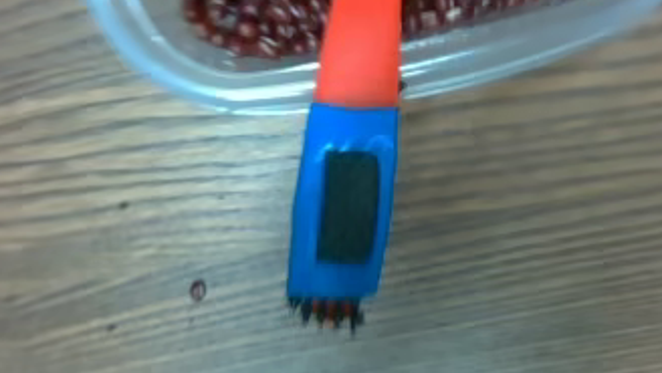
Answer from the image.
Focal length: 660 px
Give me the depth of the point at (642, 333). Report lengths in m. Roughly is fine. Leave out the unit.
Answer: 0.25
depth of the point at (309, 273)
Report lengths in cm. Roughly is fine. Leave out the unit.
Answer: 15
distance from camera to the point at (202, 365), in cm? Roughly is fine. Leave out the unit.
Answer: 26
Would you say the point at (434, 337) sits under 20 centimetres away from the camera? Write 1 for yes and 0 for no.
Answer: 0
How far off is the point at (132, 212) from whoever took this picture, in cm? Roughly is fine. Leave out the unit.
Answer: 25
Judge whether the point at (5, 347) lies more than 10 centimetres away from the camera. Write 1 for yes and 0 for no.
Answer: 1
